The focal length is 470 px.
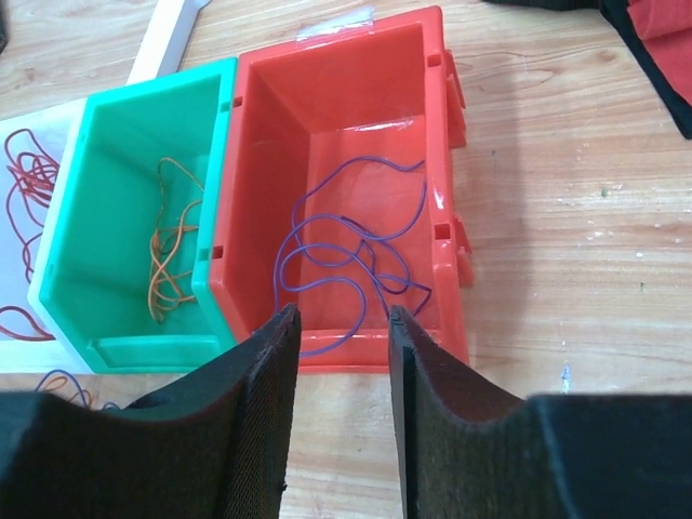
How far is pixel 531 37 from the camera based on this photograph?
11.49 inches

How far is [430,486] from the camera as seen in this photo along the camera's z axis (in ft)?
0.219

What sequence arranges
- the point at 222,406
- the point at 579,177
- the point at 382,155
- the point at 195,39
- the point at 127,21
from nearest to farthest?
the point at 222,406
the point at 579,177
the point at 382,155
the point at 195,39
the point at 127,21

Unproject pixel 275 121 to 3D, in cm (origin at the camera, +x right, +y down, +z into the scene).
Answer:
(-4.3, -8.5, 28.8)

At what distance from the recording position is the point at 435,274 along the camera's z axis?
19.3 cm

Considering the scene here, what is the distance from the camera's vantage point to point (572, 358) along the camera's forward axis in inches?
9.10

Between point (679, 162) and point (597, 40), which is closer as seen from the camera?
point (679, 162)

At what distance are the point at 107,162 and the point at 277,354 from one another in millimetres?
269

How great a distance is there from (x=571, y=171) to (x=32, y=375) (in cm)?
41.9

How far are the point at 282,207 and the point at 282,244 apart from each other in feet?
0.079

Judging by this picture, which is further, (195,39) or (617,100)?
(195,39)

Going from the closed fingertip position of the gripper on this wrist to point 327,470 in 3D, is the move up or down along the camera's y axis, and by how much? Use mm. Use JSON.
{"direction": "down", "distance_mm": 101}

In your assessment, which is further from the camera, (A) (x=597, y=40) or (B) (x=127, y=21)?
(B) (x=127, y=21)

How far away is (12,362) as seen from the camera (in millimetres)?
338

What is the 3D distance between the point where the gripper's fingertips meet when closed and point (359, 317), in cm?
12.7

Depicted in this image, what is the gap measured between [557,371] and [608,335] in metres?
0.031

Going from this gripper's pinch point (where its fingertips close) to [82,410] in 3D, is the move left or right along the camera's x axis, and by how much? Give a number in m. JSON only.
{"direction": "left", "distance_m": 0.023}

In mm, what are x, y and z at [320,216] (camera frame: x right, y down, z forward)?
(-16, -27, 295)

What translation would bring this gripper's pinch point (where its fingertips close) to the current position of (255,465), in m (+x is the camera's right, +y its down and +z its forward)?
(-0.017, 0.021, -0.059)

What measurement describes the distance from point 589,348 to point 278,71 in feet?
0.749

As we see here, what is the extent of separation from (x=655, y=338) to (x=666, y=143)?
0.107 metres

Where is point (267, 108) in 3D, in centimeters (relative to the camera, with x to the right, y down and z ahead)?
(-4.7, -9.0, 28.0)

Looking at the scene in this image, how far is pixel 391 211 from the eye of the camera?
292mm

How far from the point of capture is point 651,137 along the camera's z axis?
0.246 metres

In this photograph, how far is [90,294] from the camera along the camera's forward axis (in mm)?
299

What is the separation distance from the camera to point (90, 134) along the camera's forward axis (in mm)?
308

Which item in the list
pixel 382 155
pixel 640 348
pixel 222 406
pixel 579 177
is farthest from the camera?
pixel 382 155
